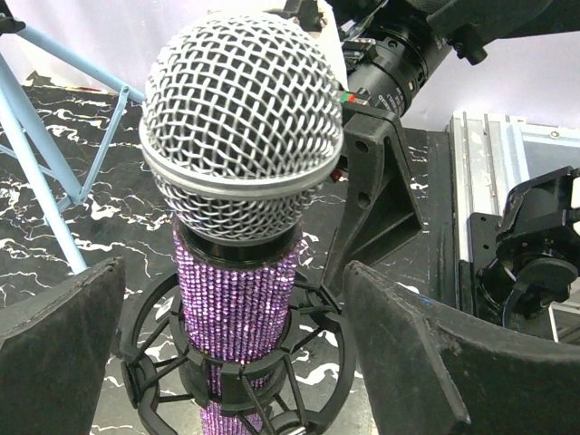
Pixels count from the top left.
Swinging the camera left or right: which one points it more at the black tripod located at column 145, row 373? left
If a vertical crop line were drawn between the purple microphone located at column 242, row 136 and the black tripod located at column 145, row 373, which side, left or right, should you keep to retain the black tripod located at column 145, row 373? left
If an editor dragged the two together until they overlapped, respecting occlusion by depth, which of the purple microphone located at column 242, row 136 or the black tripod located at column 145, row 373 would get covered? the black tripod
If the camera faces along -z, as in OpenGL, which would have the larger z coordinate, the purple microphone located at column 242, row 136 or the black tripod located at column 145, row 373? the purple microphone
